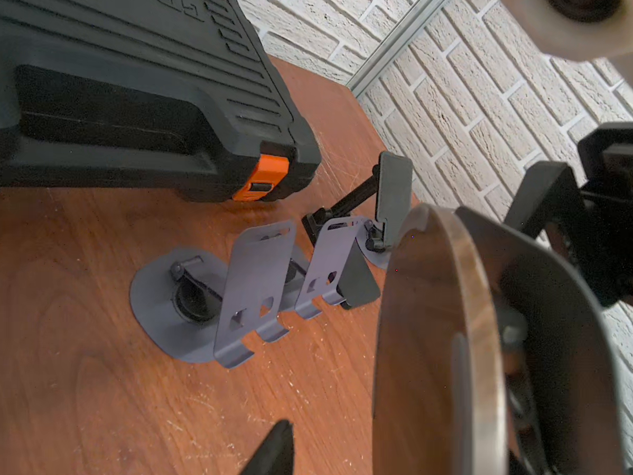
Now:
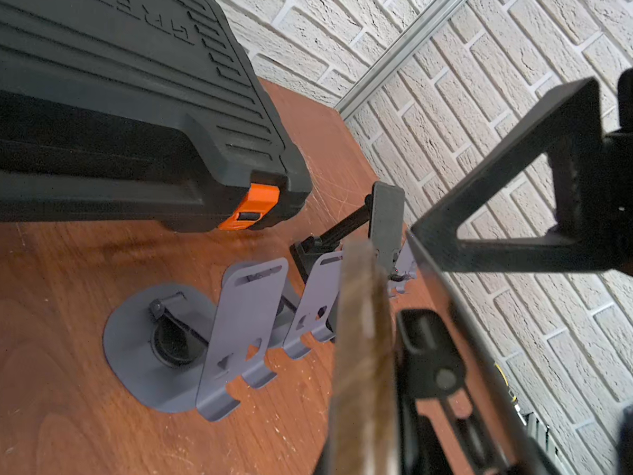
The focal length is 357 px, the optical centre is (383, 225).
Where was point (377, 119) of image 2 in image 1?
[389, 95]
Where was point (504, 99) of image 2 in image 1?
[518, 68]
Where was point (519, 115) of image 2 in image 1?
[533, 87]
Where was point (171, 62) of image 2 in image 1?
[183, 38]
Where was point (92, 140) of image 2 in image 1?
[112, 112]
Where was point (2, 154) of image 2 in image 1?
[32, 125]
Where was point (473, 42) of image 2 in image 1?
[486, 11]
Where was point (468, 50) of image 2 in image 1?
[481, 19]
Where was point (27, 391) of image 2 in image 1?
[65, 337]
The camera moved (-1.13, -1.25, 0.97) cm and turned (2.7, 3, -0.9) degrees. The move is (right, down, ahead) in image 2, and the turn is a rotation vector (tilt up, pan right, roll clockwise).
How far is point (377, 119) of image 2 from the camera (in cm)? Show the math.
Match in image 1: (389, 95)
Lens distortion: small, but non-square pixels can throw off triangulation
Depth ≈ 80.2 cm
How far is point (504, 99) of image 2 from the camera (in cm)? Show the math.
Match in image 1: (518, 68)
Lens distortion: small, but non-square pixels can throw off triangulation
Depth ≈ 68.7 cm
